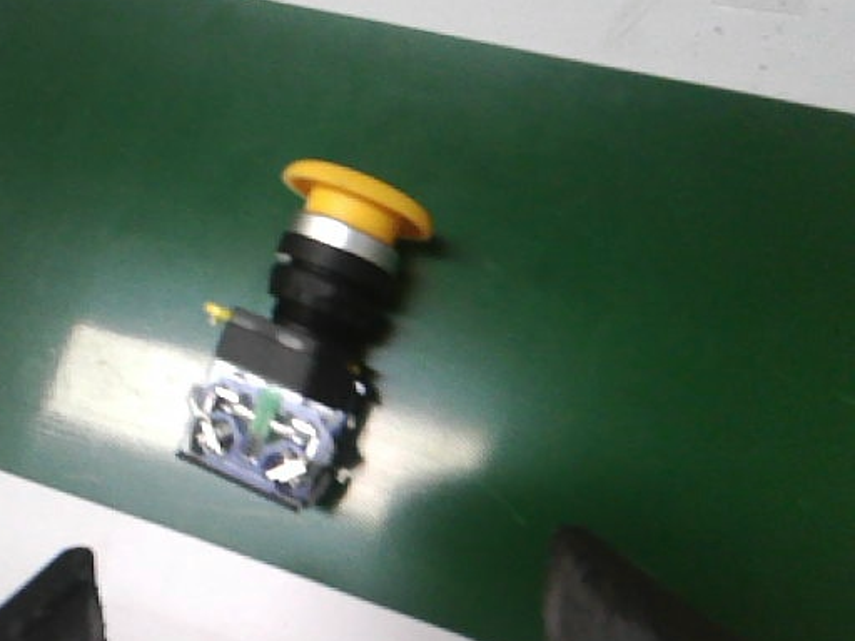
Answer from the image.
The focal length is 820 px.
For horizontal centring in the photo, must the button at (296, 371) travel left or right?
right

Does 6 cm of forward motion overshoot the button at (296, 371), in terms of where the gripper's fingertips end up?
no

